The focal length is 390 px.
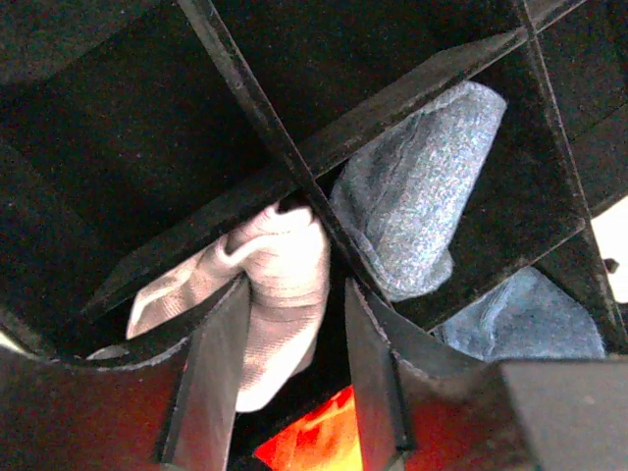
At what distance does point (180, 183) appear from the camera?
161 millimetres

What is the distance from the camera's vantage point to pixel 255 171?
0.541 ft

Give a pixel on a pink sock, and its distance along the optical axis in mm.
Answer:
(285,250), 126 mm

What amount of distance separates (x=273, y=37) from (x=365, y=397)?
0.135 m

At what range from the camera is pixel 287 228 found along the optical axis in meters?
0.122

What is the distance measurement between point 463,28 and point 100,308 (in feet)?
0.534

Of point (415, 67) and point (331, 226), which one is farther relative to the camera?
point (415, 67)

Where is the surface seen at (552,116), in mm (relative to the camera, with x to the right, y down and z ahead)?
(85, -43, 134)

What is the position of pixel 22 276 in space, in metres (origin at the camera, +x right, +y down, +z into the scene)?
(-0.081, 0.011, 0.106)

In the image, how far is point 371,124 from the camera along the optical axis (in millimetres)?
124

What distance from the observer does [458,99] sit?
13.0cm

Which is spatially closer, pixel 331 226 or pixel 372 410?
pixel 372 410

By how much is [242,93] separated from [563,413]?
101mm

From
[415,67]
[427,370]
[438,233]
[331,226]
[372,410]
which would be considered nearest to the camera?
[427,370]

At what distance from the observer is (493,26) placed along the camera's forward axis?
131 mm

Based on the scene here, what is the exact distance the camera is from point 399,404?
2.40 inches

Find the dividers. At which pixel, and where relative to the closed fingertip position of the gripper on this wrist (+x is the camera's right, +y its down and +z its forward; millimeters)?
(245, 88), offset (-12, -58, -46)

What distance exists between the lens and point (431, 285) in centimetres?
15.7

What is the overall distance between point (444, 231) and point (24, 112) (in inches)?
6.43
